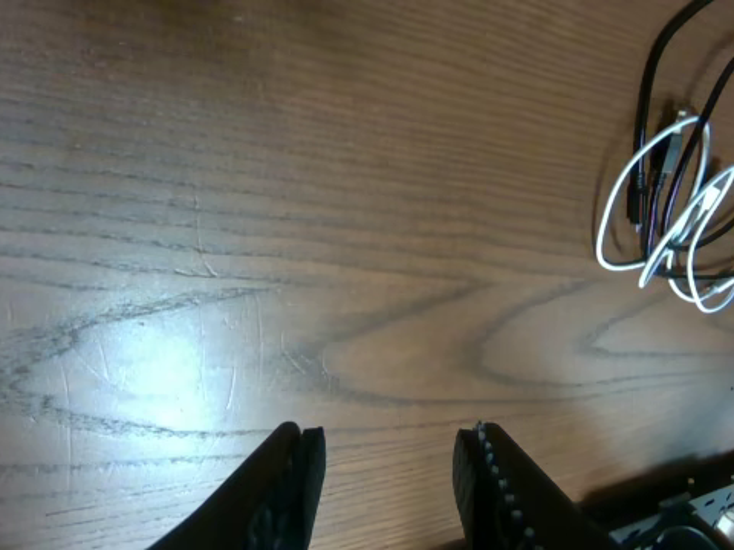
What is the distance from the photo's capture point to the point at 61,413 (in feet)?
0.635

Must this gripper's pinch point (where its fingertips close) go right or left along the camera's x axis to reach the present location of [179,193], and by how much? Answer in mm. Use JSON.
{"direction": "left", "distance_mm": 70}

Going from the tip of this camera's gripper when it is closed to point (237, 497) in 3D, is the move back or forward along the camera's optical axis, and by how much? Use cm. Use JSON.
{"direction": "back", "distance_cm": 2.9}

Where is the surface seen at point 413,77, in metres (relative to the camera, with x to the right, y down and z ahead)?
(0.019, -0.080, 0.199)

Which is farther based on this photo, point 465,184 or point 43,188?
point 465,184

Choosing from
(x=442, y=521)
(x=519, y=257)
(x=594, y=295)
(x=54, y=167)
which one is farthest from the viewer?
(x=442, y=521)

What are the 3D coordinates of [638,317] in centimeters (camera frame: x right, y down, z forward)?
(18.7, 2.9, 33.1)

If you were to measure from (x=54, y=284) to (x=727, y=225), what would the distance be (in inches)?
15.45

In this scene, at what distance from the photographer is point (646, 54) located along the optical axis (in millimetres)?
244

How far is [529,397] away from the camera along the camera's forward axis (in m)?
0.314

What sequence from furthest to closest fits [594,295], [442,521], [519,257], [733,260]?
[733,260] > [442,521] > [594,295] > [519,257]

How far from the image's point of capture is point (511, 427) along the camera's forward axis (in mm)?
318

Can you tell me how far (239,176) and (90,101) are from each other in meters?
0.051

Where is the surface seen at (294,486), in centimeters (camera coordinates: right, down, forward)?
(-1.2, 3.6, 8.4)

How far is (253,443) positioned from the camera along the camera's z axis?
237 millimetres

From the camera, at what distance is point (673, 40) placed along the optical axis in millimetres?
248

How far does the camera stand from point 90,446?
204 mm

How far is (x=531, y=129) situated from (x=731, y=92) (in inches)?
6.04

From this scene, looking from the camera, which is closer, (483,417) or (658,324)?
(483,417)

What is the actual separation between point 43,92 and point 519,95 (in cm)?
18.2

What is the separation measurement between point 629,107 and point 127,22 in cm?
23.3

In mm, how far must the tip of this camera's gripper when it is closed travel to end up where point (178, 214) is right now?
126

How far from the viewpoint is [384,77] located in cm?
19.4

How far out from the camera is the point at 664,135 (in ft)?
0.868

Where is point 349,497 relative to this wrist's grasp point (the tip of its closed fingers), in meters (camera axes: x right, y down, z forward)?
(-0.014, 0.091, 0.184)

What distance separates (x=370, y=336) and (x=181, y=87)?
0.439ft

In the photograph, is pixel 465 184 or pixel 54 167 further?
pixel 465 184
